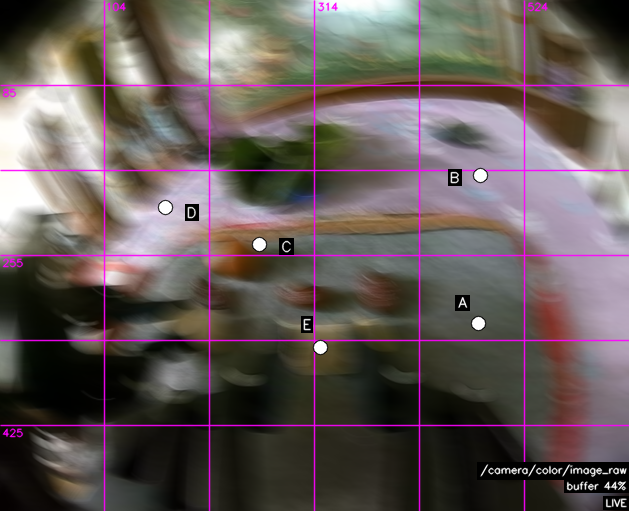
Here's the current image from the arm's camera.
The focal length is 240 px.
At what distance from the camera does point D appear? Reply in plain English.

The depth at point D is 40.6 cm.

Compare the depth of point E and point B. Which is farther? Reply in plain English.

Comparing how far point E and point B are from the camera, the farther is point B.

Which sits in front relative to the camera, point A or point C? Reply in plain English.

Of the two, point A and point C, the one nearest the camera is point A.

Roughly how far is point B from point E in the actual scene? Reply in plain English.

Measured point to point, point B and point E are 24.6 cm apart.

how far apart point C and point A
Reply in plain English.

distance from point C to point A is roughly 18.6 cm

